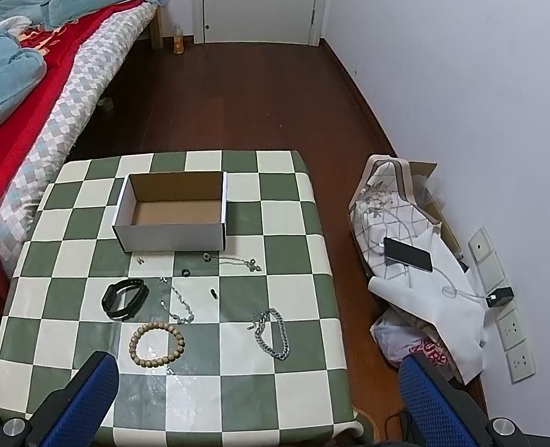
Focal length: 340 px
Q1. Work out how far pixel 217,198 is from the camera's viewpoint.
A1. 0.633m

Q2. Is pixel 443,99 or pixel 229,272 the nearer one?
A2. Pixel 229,272

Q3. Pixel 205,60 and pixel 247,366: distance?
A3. 2.127m

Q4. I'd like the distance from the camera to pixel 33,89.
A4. 0.829m

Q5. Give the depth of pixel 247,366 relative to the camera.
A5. 0.445m

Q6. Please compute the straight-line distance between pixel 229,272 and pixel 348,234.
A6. 0.754m

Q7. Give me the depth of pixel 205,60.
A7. 2.062m

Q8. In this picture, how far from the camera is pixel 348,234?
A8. 1.211m

